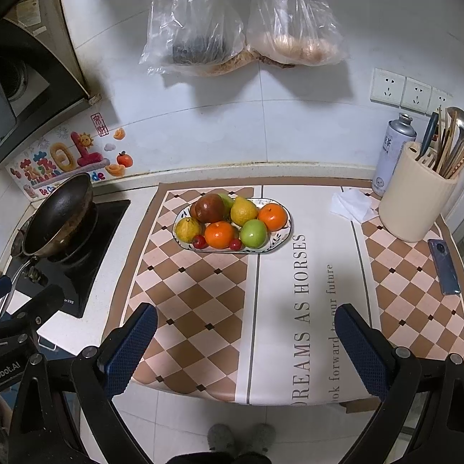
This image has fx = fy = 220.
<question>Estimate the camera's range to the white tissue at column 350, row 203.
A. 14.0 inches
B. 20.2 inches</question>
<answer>B. 20.2 inches</answer>
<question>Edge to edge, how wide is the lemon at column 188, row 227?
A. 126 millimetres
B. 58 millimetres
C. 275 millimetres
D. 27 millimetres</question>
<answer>B. 58 millimetres</answer>
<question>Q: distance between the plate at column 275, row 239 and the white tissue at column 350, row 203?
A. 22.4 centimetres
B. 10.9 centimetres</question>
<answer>A. 22.4 centimetres</answer>
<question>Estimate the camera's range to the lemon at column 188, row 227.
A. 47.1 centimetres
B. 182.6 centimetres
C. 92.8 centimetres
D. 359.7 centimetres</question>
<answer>A. 47.1 centimetres</answer>
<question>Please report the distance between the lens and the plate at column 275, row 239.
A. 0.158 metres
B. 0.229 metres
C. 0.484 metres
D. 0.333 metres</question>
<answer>C. 0.484 metres</answer>
